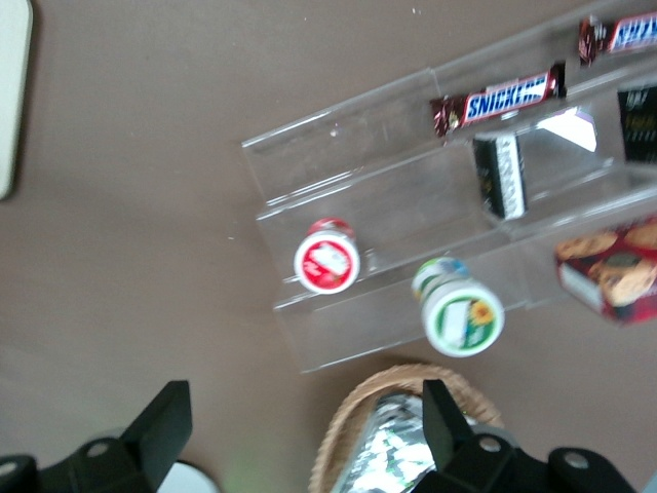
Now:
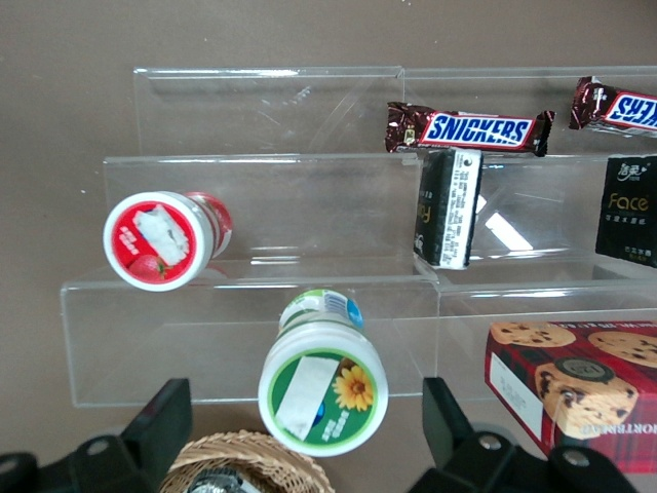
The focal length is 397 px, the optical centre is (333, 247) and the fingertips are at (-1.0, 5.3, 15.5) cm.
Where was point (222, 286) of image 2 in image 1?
[365, 276]
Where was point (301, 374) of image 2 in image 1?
[449, 314]
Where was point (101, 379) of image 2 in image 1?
[312, 354]
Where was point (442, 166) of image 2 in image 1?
[489, 152]
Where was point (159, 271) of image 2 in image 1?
[335, 280]
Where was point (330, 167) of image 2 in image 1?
[405, 170]
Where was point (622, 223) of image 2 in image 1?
[639, 139]
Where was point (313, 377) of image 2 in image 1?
[456, 314]
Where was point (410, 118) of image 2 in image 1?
[449, 107]
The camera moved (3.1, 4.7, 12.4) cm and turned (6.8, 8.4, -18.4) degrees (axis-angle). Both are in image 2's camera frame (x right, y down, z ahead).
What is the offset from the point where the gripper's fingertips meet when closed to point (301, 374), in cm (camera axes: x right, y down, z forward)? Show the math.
Match in image 1: (449, 314)
Lens distortion: small
Corrected for the turn = (449, 314) rotated by (-6.8, -8.4, 18.4) degrees = (357, 385)
Shift in x = 357 - 301 = 56 px
Pixels from centre = 357 - 333 = 24 px
Depth = (focal length * move right - pixels from centre * move ahead) / shift = (397 * 3.1 - 24 * 12.4) / 56 = (1230.7 - 297.6) / 56 = 933.1 / 56 = 16.7 cm
Right of the camera = (x - centre x) * depth / focal length = (301 - 333) * 16.7 / 397 = -1.3 cm
Down from the camera = (y - centre y) * depth / focal length = (374 - 247) * 16.7 / 397 = 5.3 cm
Offset = (right, down, depth) - fingertips = (-1.3, 5.3, 16.7) - (-1.0, 5.3, 15.5) = (-0.3, 0.0, 1.2) cm
If I closed now, would that point be between the fingertips? maybe
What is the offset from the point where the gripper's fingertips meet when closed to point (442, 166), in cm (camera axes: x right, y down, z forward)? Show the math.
Match in image 1: (489, 152)
Lens distortion: small
Corrected for the turn = (489, 152) rotated by (-6.8, -8.4, 18.4) degrees = (437, 245)
Shift in y = 245 - 166 = 79 px
Pixels from centre = 245 - 247 = -2 px
Depth = (focal length * move down - pixels from centre * move ahead) / shift = (397 * 4.7 - (-2) * 12.4) / 79 = (1865.9 - (-24.8)) / 79 = 1890.7 / 79 = 23.9 cm
Right of the camera = (x - centre x) * depth / focal length = (442 - 333) * 23.9 / 397 = 6.6 cm
Down from the camera = (y - centre y) * depth / focal length = (166 - 247) * 23.9 / 397 = -4.9 cm
Offset = (right, down, depth) - fingertips = (6.6, -4.9, 23.9) - (-1.0, 5.3, 15.5) = (7.6, -10.2, 8.4) cm
If I closed now, would that point be between the fingertips? no
